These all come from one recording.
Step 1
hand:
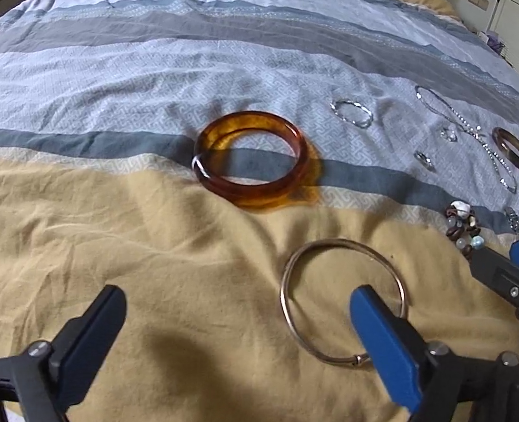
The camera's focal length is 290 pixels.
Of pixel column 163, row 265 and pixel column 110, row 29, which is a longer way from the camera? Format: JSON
{"value": "pixel column 110, row 29"}
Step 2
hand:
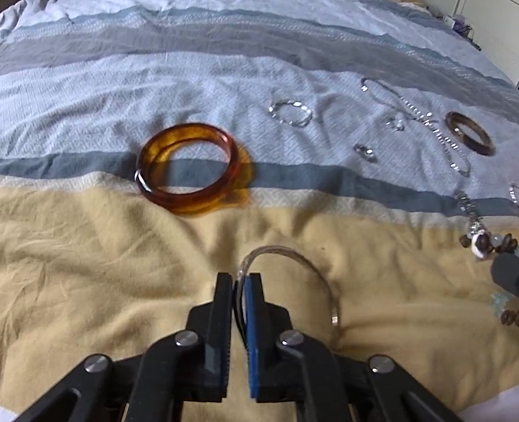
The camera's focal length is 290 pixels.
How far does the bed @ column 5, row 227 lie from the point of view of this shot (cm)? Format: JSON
{"value_cm": 14.9}
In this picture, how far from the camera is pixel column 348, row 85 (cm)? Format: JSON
{"value_cm": 30.9}
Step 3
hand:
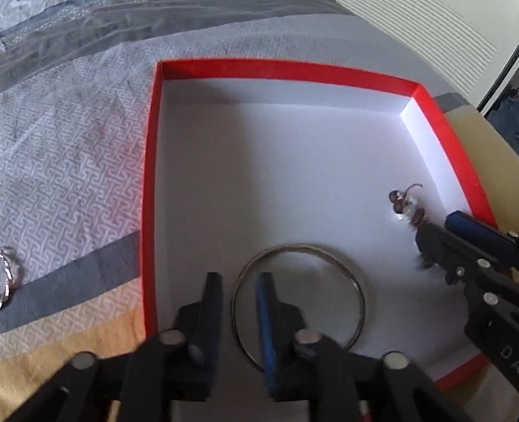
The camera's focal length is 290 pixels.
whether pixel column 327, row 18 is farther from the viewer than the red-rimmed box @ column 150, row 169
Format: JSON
{"value": true}
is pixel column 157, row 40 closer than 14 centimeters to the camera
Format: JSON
{"value": false}
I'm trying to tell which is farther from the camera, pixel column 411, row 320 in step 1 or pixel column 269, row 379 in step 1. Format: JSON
{"value": "pixel column 411, row 320 in step 1"}
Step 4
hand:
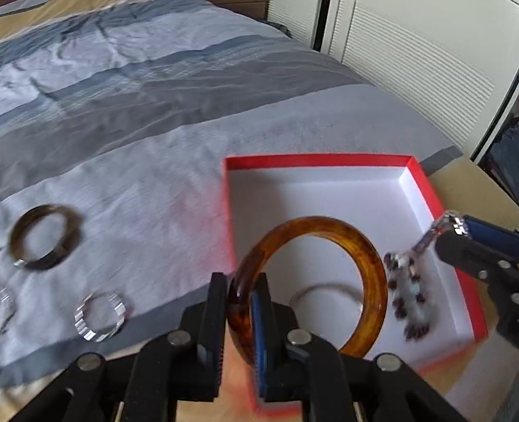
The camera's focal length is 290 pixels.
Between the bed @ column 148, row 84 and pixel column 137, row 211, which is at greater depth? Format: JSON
{"value": "bed @ column 148, row 84"}
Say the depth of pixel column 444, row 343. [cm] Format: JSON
{"value_cm": 20.4}
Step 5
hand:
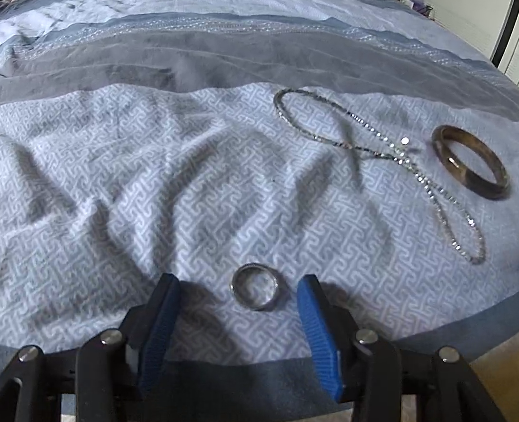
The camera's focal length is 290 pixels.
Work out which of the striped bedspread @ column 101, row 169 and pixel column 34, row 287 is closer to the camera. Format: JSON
{"value": "pixel column 34, row 287"}
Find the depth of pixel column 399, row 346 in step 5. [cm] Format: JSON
{"value_cm": 10.3}
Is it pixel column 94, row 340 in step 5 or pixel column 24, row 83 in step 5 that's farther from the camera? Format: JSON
{"value": "pixel column 24, row 83 in step 5"}
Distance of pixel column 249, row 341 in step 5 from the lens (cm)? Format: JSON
{"value_cm": 9.7}
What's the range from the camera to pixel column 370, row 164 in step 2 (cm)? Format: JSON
{"value_cm": 23.5}
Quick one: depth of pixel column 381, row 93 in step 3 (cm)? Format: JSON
{"value_cm": 20.5}
